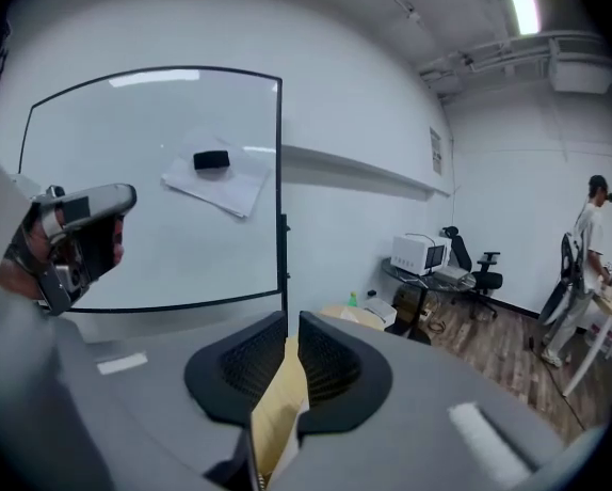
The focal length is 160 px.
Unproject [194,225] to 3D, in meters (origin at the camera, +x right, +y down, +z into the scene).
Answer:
(-0.362, -0.062, 0.456)

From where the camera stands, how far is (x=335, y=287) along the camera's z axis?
3.988 ft

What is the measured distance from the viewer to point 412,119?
4.031ft

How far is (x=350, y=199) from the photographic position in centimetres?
115.8

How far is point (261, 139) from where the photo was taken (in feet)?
1.647

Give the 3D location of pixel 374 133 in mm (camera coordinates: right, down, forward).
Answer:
(513, -807, 988)

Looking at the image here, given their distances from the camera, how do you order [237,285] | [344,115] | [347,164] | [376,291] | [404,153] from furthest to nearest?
[376,291] → [404,153] → [347,164] → [344,115] → [237,285]

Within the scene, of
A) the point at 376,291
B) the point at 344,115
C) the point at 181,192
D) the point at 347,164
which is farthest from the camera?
the point at 376,291

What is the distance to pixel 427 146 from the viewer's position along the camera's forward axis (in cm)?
141.0

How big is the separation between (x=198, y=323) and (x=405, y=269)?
144.2cm

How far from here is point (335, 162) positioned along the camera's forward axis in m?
0.993

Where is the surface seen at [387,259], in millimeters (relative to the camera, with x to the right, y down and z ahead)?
(750, 136, 1408)

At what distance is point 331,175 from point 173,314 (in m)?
1.299

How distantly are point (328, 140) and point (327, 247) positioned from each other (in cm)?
68.1

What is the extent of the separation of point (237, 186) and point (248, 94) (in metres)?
0.371

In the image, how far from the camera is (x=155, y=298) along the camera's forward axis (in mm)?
421

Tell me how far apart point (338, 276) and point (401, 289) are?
3.235 feet

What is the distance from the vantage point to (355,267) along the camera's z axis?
1285 mm

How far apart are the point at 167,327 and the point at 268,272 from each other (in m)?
0.727

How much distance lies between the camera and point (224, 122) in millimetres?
429

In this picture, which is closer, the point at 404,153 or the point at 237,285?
the point at 237,285

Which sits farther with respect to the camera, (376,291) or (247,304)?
(376,291)

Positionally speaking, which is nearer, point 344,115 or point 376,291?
point 344,115
